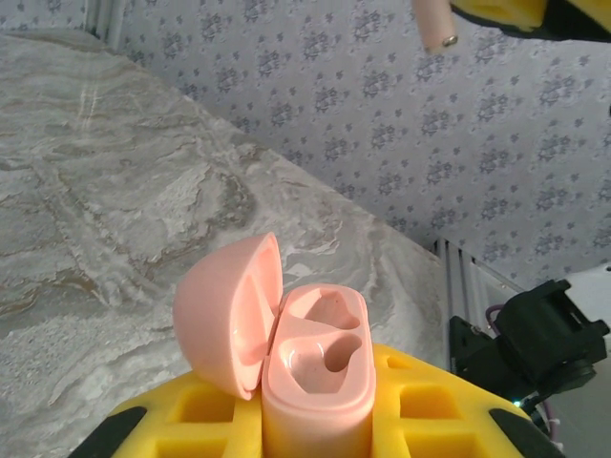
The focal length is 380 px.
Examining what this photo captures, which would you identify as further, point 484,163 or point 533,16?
point 484,163

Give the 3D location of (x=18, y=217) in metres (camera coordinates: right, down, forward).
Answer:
(-0.245, -0.011, 0.312)

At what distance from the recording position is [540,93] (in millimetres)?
549

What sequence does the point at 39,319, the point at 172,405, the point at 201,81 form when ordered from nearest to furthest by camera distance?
the point at 172,405 < the point at 39,319 < the point at 201,81

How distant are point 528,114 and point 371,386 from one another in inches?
24.82

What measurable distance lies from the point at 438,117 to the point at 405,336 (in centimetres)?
36.0

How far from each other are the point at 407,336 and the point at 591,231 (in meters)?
0.416

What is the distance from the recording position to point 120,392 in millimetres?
253

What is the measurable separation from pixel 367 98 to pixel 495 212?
0.297 metres

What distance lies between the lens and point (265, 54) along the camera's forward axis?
633mm

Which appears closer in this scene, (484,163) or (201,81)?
(484,163)

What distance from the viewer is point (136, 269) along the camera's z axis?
0.330m

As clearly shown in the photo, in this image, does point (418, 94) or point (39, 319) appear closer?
point (39, 319)

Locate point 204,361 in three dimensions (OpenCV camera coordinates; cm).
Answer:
(-1.7, 2.2, 6.1)

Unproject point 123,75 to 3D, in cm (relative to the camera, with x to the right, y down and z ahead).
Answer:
(-28.6, -23.5, 56.8)

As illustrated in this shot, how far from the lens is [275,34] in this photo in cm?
61.4

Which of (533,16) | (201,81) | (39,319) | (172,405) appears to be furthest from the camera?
(201,81)

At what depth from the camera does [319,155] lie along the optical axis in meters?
0.688

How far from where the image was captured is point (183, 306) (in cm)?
6.6

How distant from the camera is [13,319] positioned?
0.254 meters

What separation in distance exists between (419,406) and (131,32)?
807 millimetres

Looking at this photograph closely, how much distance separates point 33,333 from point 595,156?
28.52 inches

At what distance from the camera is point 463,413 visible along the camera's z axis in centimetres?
6.0
